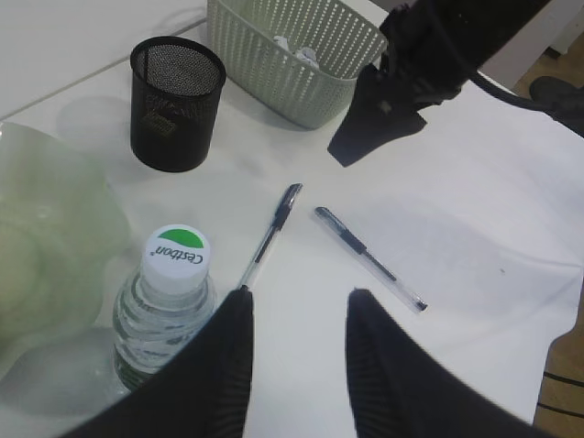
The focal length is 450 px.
Along the camera's depth axis, how much farther is the point at column 52, row 81 than the point at column 73, row 351? Roughly is fine. Tell me briefly.
Close to 14 centimeters.

Estimate the true distance between the point at column 419, row 15 and the point at column 369, row 243. Roughly is fine. Tell me briefly.
Roughly 25 centimeters.

Tell me if the point at column 135, row 237 is nearer to the camera than 90 centimeters. Return a boolean.
True

Straight-line distance, the point at column 73, row 351 to the point at column 321, row 196? Roughly is fine. Tell me briefly.
Around 29 centimeters, point to point.

In the actual world, the point at column 52, row 81 is how far from the point at column 491, row 330? Roughly is fine. Tell me briefly.
Roughly 53 centimeters in a straight line.

